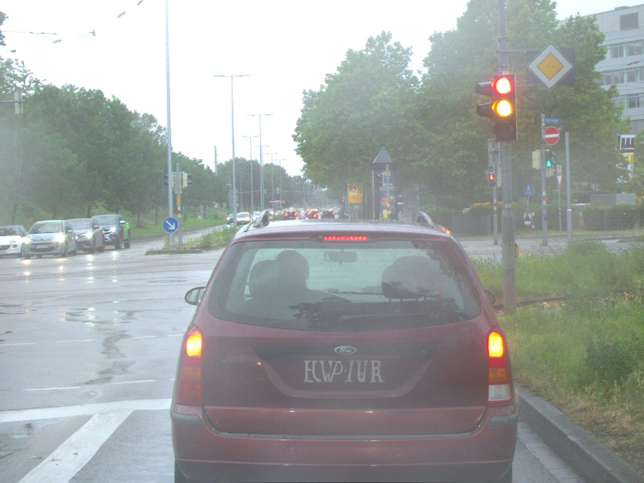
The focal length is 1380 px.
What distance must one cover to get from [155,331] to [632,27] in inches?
117

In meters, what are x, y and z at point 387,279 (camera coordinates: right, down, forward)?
(0.29, 0.17, 6.18)

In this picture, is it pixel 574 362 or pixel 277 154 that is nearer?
pixel 277 154

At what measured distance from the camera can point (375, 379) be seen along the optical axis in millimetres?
6116

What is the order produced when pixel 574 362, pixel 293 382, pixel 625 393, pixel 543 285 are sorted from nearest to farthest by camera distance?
pixel 293 382 < pixel 625 393 < pixel 574 362 < pixel 543 285

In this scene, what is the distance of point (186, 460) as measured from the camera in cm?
610

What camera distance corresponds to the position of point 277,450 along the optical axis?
6.02 meters

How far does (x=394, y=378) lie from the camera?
6.04 m

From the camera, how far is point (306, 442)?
240 inches

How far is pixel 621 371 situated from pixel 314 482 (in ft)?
13.6

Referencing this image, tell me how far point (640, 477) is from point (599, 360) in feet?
12.2

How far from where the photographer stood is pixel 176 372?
20.1ft

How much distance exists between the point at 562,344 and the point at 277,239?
21.2ft

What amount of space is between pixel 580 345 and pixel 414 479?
21.2 feet

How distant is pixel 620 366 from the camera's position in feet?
31.4

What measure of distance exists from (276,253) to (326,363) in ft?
1.74

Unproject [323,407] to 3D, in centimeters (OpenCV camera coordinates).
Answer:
(1, 73, 609)

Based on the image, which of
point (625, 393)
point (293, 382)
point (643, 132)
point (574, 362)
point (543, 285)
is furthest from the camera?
point (543, 285)

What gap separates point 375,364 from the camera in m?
6.06

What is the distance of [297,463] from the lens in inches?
238

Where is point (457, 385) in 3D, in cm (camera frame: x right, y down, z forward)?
(60, 63, 609)

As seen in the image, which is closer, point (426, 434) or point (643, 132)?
point (426, 434)

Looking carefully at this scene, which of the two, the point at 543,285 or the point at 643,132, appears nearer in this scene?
the point at 643,132
